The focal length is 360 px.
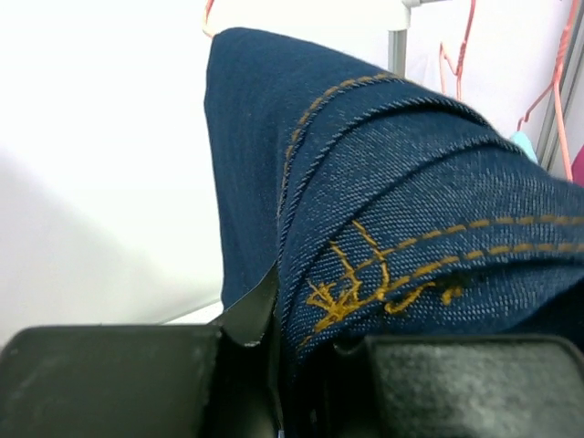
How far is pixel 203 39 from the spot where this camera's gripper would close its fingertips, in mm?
436

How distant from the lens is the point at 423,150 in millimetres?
80

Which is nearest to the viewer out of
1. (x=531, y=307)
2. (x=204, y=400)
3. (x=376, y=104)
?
(x=204, y=400)

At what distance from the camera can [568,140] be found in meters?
0.80

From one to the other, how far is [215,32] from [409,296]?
0.50 meters

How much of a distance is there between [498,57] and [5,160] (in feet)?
2.71

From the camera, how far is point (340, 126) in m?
0.09

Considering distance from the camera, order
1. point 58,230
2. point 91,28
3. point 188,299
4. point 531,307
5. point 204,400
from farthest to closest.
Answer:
point 188,299 > point 58,230 > point 91,28 > point 531,307 > point 204,400

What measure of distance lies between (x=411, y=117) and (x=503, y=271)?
0.140ft

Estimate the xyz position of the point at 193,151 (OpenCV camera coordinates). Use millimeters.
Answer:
(-159, -104, 550)

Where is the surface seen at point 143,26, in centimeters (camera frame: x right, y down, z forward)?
(-19.3, -24.4, 44.4)

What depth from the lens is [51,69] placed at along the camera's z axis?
0.43 m

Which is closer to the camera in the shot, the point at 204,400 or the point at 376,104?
the point at 204,400

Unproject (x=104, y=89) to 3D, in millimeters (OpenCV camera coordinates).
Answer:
(-253, -171, 465)

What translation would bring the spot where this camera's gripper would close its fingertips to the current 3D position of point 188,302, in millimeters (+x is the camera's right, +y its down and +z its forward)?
(-213, 143, 547)

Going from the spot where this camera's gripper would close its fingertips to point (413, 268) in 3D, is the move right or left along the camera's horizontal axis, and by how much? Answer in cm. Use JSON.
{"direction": "right", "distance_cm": 2.1}

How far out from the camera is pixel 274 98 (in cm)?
13.5

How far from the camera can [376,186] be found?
3.07 inches

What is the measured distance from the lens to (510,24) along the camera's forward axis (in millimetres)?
640

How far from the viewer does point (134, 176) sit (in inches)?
21.12

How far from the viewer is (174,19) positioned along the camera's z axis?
45.2 cm

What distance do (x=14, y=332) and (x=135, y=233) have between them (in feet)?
0.89

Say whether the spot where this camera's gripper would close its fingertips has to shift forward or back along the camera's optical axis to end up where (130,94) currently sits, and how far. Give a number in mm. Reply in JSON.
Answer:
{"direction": "forward", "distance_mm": 329}

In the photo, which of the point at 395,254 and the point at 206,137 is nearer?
the point at 395,254

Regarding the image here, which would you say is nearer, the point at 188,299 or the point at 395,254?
the point at 395,254

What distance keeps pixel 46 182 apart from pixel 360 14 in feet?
1.71

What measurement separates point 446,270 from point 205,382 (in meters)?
0.05
